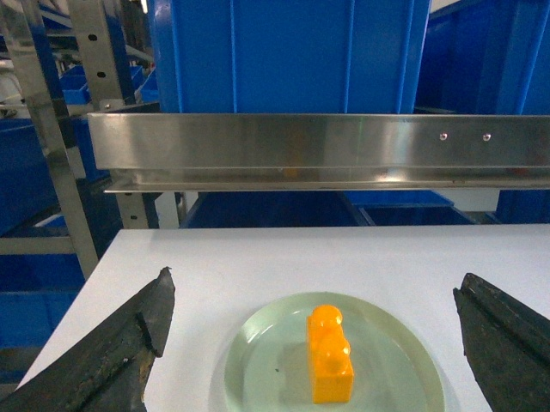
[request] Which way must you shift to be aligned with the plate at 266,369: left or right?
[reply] Left
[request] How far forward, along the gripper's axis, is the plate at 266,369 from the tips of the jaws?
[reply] ~11.9 centimetres
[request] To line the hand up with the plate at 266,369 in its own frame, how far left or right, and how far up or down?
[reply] Left by 2.2 centimetres, down by 20.5 centimetres
